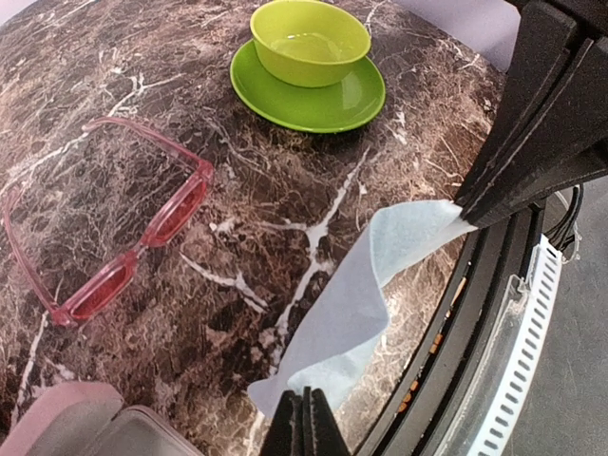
If you stretched a string from the surface at (445,84) straight to the surface at (398,167), how long would it be? Answer: 16.8 cm.
The surface at (553,139) and the surface at (520,411): which of them is farther from the lens? Answer: The surface at (520,411).
Which of the surface at (445,84) and the surface at (243,401) is at the greater distance from the camera? Answer: The surface at (445,84).
